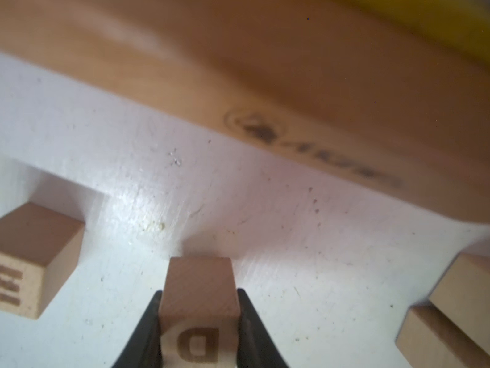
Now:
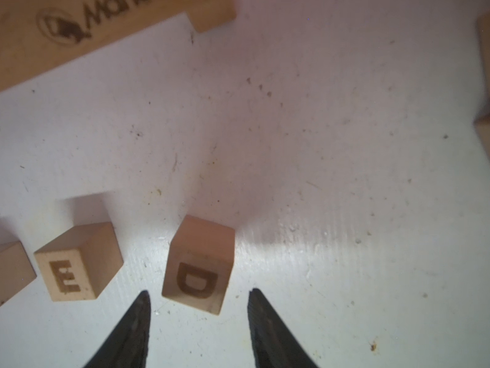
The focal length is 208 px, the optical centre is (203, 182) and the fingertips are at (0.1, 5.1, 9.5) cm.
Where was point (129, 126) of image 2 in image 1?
[170, 147]
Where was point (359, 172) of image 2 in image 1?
[331, 299]
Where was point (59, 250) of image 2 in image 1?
[12, 255]
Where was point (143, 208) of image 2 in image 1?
[134, 230]
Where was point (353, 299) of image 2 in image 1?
out of view
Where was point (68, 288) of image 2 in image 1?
[0, 297]
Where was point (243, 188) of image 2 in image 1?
[244, 265]
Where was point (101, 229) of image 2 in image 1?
[74, 236]
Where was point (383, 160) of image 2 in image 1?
[350, 300]
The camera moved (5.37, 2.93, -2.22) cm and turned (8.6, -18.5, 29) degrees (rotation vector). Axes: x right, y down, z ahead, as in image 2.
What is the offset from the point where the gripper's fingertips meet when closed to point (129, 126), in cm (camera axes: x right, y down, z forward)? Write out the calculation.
Match in image 1: (170, 147)
Lens distortion: small
With the camera's turn undone = (170, 147) rotated by (-8.6, 18.5, -29) degrees = (230, 181)
Disparity in x = 230 - 129 = 101 px
Pixels from centre = 230 - 203 = 27 px
Depth = (focal length * move right - pixels from centre * move ahead) / disparity = (208 * 5.37 - 27 * (-2.22)) / 101 = (1116.96 - (-59.94)) / 101 = 1176.9 / 101 = 11.7 cm
Right of the camera: about -4.2 cm
Down from the camera: about -2.9 cm
From the fingertips = (right, down, depth) - fingertips = (-4.2, -2.9, 11.7) - (0.1, 5.1, 9.5) = (-4.3, -8.0, 2.2) cm
Would the fingertips close on that exact spot? no
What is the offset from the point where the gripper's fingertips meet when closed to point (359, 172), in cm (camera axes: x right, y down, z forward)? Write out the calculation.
Match in image 1: (331, 299)
Lens distortion: small
With the camera's turn undone = (331, 299) rotated by (-8.6, 18.5, -29) degrees = (555, 259)
Disparity in x = 555 - 359 = 196 px
Pixels from centre = 555 - 203 = 352 px
Depth = (focal length * move right - pixels from centre * move ahead) / disparity = (208 * 5.37 - 352 * (-2.22)) / 196 = (1116.96 - (-781.44)) / 196 = 1898.4 / 196 = 9.7 cm
Right of the camera = (x - centre x) * depth / focal length = (359 - 203) * 9.7 / 208 = 7.3 cm
Down from the camera = (y - centre y) * depth / focal length = (172 - 182) * 9.7 / 208 = -0.5 cm
From the fingertips = (right, down, depth) - fingertips = (7.3, -0.5, 9.7) - (0.1, 5.1, 9.5) = (7.2, -5.6, 0.2) cm
Would the fingertips close on that exact spot? no
